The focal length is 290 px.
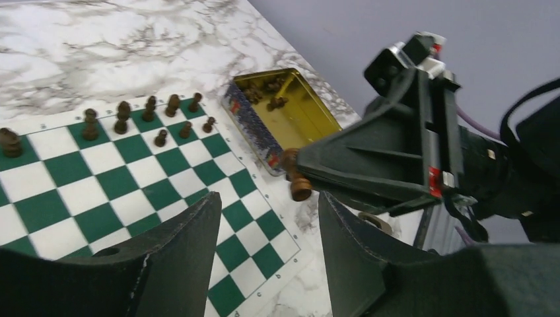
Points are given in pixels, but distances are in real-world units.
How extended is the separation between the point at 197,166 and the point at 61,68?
0.728 feet

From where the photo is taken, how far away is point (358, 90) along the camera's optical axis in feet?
2.381

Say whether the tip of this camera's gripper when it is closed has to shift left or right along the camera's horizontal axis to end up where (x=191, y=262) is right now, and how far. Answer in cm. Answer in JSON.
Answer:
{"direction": "left", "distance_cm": 2.4}

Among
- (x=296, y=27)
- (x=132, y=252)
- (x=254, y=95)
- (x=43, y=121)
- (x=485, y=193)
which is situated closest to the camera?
(x=132, y=252)

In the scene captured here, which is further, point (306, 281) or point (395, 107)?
point (306, 281)

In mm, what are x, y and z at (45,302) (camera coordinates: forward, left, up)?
(42, 35, -21)

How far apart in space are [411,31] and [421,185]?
1.813 ft

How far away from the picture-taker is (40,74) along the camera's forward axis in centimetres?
36.2

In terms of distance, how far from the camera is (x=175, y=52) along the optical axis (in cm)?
50.4

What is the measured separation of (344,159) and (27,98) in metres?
0.387

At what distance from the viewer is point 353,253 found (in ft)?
0.258

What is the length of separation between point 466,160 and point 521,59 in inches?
19.50

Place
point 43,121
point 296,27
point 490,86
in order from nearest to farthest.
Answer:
point 43,121 → point 490,86 → point 296,27

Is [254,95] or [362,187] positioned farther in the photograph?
[254,95]

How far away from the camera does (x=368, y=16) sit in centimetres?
63.3

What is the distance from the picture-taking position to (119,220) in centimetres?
32.1

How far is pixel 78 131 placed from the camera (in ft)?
1.145

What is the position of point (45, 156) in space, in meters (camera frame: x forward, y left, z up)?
(0.317, 0.265, 0.006)

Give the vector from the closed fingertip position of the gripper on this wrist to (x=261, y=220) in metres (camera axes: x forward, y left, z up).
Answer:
(0.266, 0.024, -0.067)

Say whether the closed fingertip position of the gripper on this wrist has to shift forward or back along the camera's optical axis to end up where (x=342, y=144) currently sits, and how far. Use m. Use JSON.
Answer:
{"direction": "forward", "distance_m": 0.035}

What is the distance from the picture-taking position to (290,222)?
1.447 feet

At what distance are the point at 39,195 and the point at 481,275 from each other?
38.1 cm

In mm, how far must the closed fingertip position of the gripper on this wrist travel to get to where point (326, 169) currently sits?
44

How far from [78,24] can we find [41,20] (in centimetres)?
4.3

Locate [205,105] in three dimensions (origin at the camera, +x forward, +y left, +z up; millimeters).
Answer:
(475, 128, 94)

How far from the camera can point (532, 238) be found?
0.765 feet

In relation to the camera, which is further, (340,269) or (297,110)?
(297,110)
